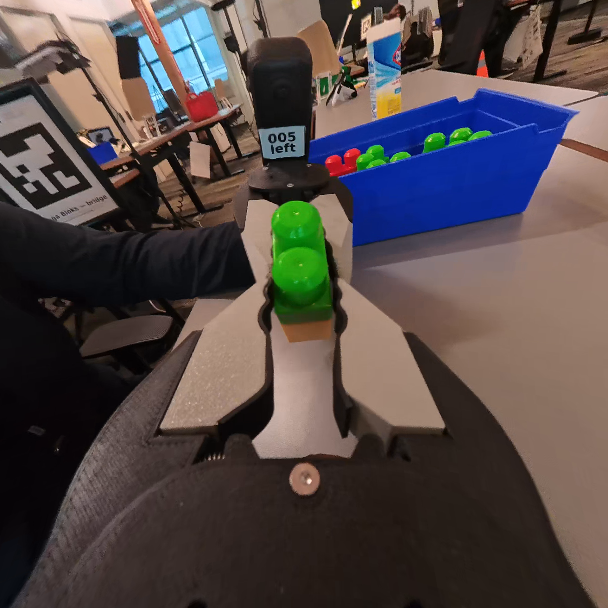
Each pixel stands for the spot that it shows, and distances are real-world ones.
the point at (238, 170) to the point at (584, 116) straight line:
4362 mm
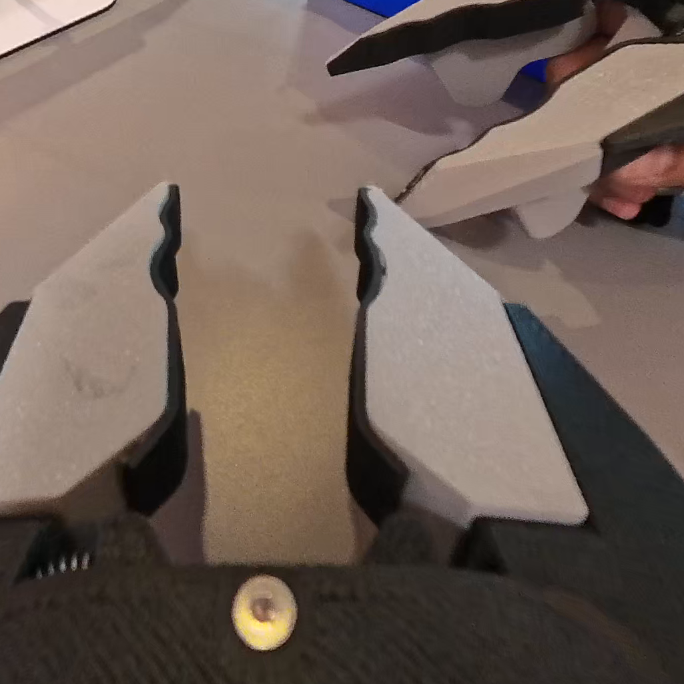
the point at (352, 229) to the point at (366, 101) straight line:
104 mm
